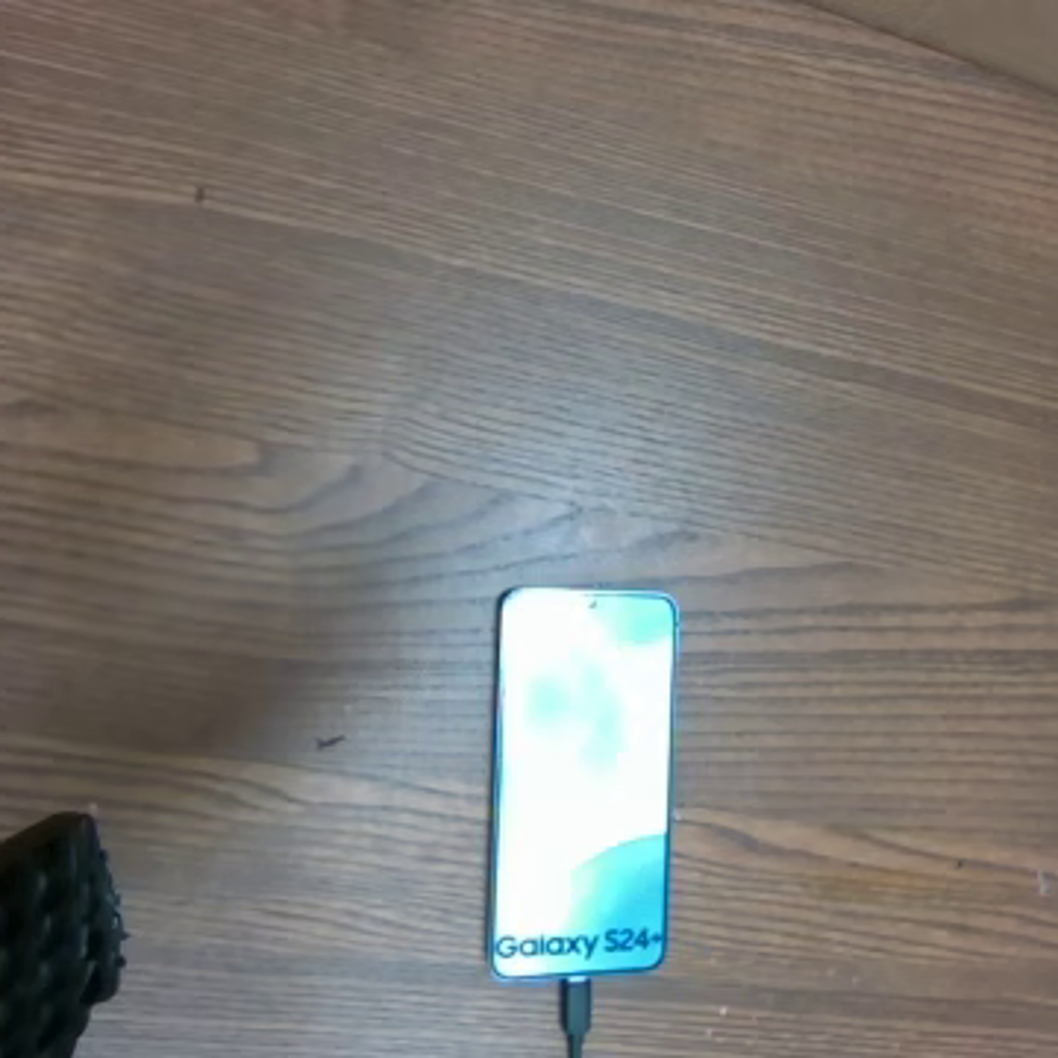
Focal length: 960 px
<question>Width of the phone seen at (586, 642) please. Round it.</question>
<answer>Roughly 7 centimeters.</answer>
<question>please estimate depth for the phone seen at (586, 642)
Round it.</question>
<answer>Roughly 39 centimeters.</answer>
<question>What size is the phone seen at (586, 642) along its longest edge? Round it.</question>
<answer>Roughly 15 centimeters.</answer>
